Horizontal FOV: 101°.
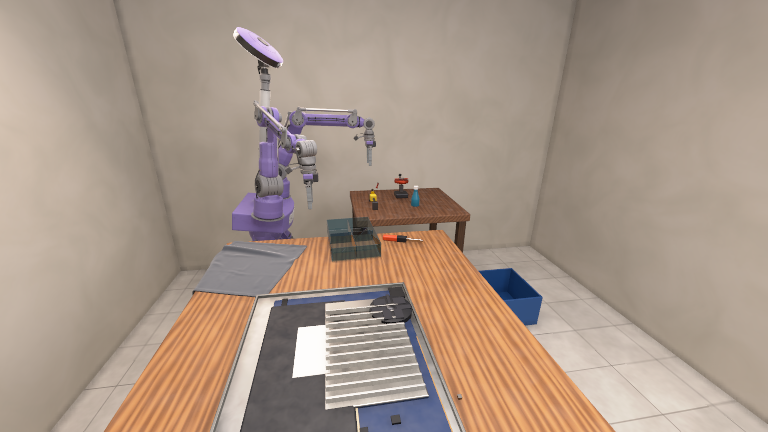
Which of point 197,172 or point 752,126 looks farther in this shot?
point 197,172

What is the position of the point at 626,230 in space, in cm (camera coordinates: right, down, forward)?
(166.6, 10.0, 219.2)

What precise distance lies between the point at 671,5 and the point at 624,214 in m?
1.256

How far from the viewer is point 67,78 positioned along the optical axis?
1648mm

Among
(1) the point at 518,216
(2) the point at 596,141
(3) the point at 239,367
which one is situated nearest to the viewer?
(3) the point at 239,367

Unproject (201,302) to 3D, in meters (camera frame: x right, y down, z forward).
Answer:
(-0.632, 0.300, 1.106)

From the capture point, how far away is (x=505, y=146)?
9.357 feet

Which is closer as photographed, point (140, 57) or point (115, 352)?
point (115, 352)

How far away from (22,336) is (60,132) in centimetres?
95.9

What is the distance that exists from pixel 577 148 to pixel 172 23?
310.8cm

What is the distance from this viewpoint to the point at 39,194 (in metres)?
1.455

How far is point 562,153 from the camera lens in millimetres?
2755

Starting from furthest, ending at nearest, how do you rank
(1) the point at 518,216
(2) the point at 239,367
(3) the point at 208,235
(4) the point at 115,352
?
(1) the point at 518,216, (3) the point at 208,235, (4) the point at 115,352, (2) the point at 239,367

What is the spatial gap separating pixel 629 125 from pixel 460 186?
4.168 ft

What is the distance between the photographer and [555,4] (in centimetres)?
250.0

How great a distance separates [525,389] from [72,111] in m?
2.377

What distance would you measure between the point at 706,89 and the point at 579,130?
877 mm

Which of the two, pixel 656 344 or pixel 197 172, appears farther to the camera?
pixel 197 172

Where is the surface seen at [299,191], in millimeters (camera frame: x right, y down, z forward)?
(-711, -206, 2683)

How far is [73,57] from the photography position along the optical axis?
5.559 ft

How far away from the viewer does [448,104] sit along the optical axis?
2635 millimetres

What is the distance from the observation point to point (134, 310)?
2096 mm

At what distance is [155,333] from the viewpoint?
80.32 inches
